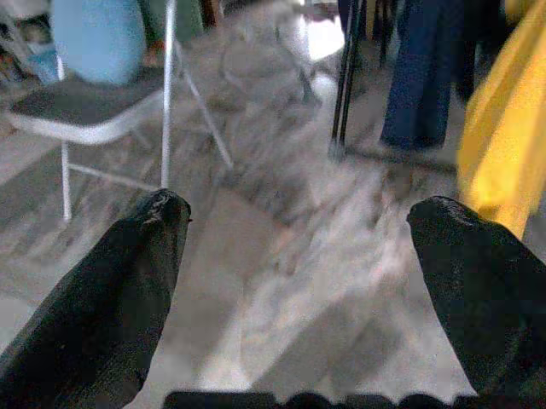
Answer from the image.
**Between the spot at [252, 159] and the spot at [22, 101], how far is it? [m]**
~0.622 metres

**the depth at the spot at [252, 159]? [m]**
~1.132 metres

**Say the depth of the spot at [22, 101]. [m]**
~0.820 metres

